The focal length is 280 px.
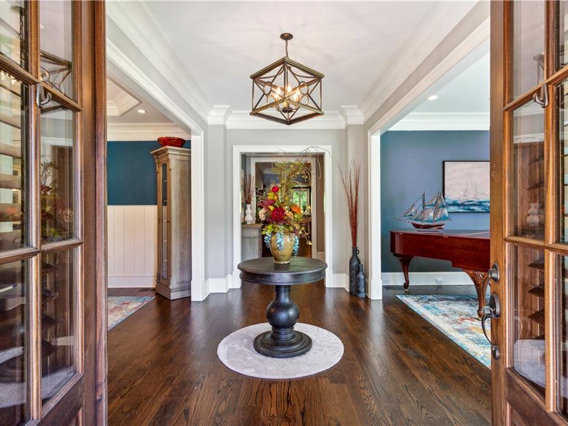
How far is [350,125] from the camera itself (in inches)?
165

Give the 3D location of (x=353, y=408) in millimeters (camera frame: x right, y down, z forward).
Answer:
(423, 1191, 1716)

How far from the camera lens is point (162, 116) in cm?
416

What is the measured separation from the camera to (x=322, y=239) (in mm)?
6822

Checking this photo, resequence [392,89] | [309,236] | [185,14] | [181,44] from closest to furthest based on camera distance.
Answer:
[185,14] → [181,44] → [392,89] → [309,236]

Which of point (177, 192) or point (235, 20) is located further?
point (177, 192)

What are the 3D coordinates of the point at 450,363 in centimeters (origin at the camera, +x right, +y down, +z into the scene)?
(130, 117, 218)

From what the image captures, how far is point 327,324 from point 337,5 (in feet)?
9.27

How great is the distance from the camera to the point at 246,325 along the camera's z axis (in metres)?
3.01

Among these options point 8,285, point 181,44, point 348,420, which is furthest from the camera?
point 181,44

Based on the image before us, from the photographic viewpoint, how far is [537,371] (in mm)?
755

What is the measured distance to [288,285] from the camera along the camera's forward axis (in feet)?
7.68

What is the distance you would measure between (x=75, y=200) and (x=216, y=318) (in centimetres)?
268

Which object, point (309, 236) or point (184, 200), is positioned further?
point (309, 236)

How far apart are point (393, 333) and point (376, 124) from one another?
7.94 ft

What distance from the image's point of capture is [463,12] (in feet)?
6.03

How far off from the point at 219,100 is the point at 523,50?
3.57 meters

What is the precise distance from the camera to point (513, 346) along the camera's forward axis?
85 centimetres

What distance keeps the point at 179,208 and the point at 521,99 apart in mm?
3829

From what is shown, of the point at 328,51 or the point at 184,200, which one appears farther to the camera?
the point at 184,200

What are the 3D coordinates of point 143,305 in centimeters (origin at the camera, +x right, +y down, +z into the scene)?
(-180, 119, 370)

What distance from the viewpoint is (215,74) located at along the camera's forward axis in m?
3.10

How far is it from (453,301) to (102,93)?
4.21 metres
